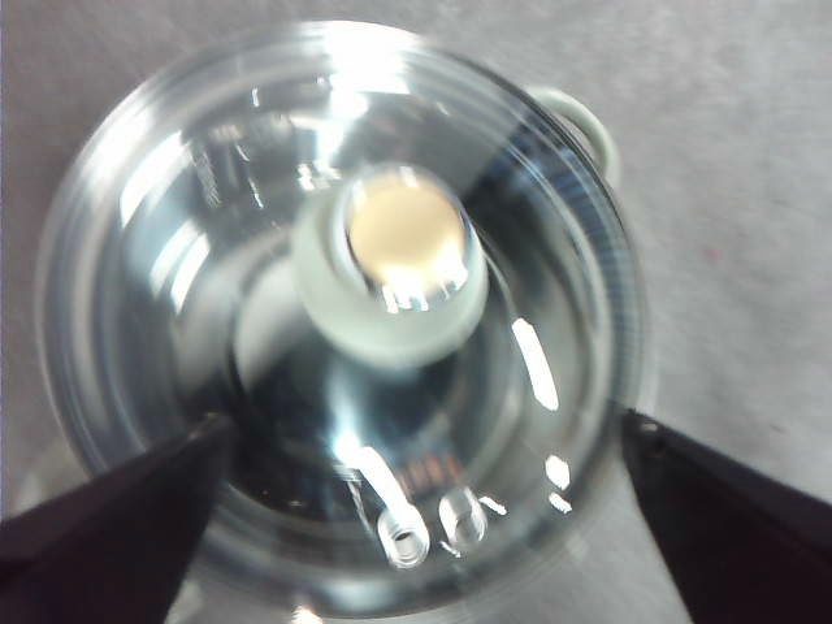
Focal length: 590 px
Input: How far must the end effector move forward until its tips are level with the lid at (x=328, y=237)?
Options: 68mm | 126mm | 431mm | 233mm
Output: 68mm
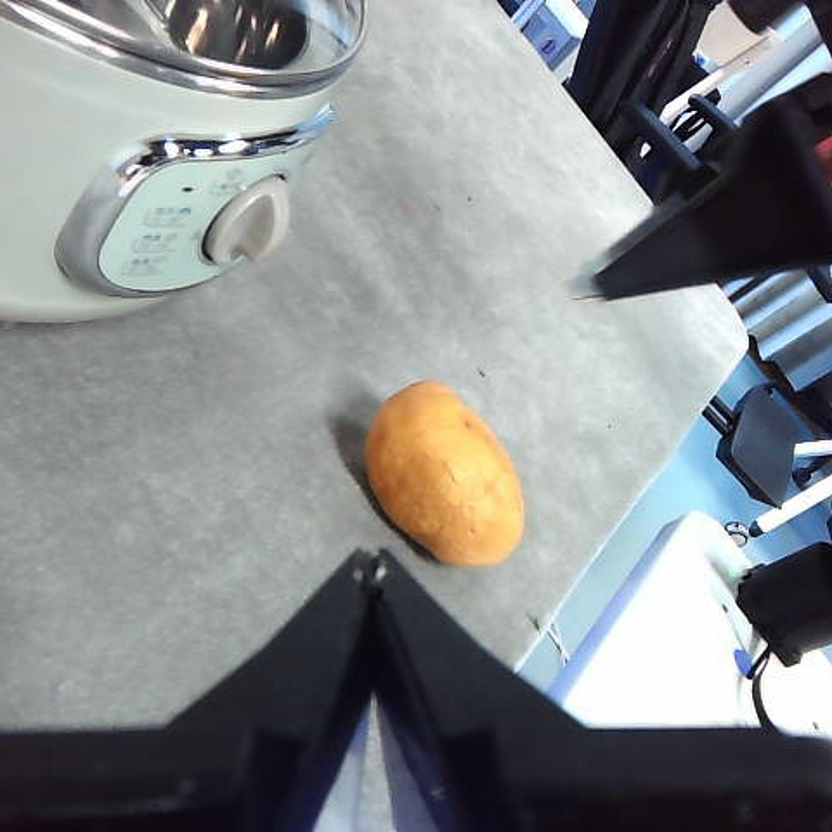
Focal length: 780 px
Input: How far must the end effector move forward until its tips are level with the potato at (x=444, y=477)?
Options: 139mm | 96mm | 201mm
Output: 201mm
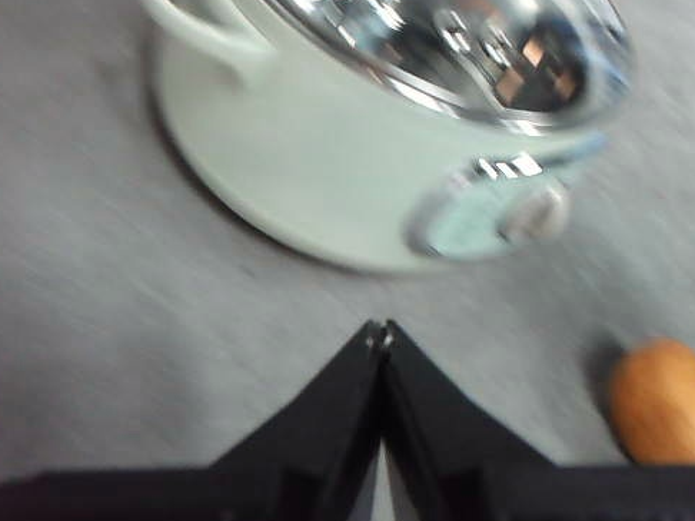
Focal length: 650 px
Input: How far must the end effector move forward until its tips are level with the potato at (x=675, y=414)?
Options: 490mm | 98mm | 167mm | 286mm
Output: 167mm
